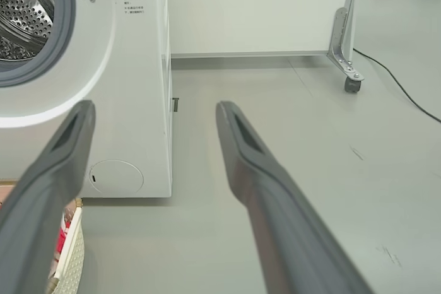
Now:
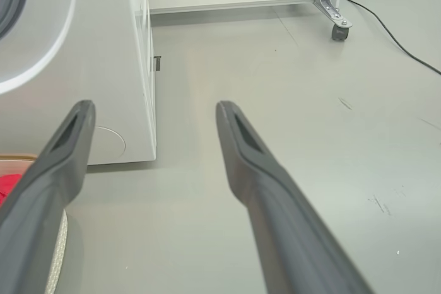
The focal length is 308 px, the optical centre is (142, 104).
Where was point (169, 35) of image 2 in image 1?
[188, 79]
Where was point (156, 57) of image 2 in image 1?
[174, 98]
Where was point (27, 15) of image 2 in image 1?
[67, 57]
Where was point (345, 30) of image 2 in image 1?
[357, 83]
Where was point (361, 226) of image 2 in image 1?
[372, 276]
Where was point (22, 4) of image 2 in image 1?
[64, 48]
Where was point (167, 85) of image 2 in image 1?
[184, 125]
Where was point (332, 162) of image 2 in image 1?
[343, 210]
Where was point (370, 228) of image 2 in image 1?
[380, 278]
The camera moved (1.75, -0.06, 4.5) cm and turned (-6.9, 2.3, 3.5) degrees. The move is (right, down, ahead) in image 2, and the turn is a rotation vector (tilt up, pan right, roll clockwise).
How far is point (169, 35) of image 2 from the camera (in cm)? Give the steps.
Same point in image 1: (188, 79)
Lens distortion: small
Corrected for the turn = (188, 79) rotated by (6.9, -2.3, -3.5) degrees = (173, 39)
Disparity in x = 173 - 169 = 4 px, too small to triangulate
Depth by eye ≈ 111.4 cm
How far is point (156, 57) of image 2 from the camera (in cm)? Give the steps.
Same point in image 1: (174, 98)
Lens distortion: small
Corrected for the turn = (174, 98) rotated by (6.9, -2.3, -3.5) degrees = (160, 59)
Disparity in x = 160 - 156 = 4 px, too small to triangulate
Depth by eye ≈ 100.6 cm
